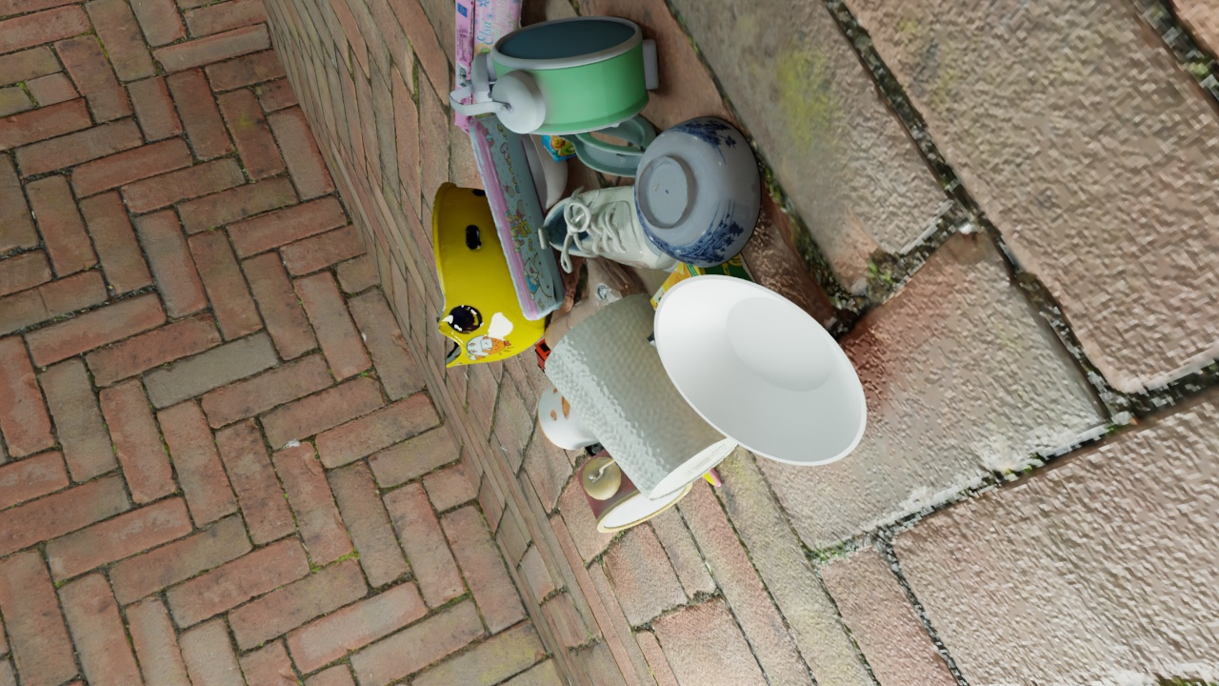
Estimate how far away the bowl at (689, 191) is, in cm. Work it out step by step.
Edges: (697, 117), (697, 266)
Physical size: about 11.1 cm
Apparent size = 266 - 117 = 149 px
Focal length: about 870 px
Depth = focal length * physical size / apparent size = 870 * 11.1 / 149 = 64.8 cm
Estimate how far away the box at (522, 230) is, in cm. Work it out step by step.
Edges: (488, 115), (548, 314)
Physical size: about 22.4 cm
Apparent size = sqrt((548 - 488)^2 + (314 - 115)^2) = 208 px
Depth = focal length * physical size / apparent size = 870 * 22.4 / 208 = 93.7 cm
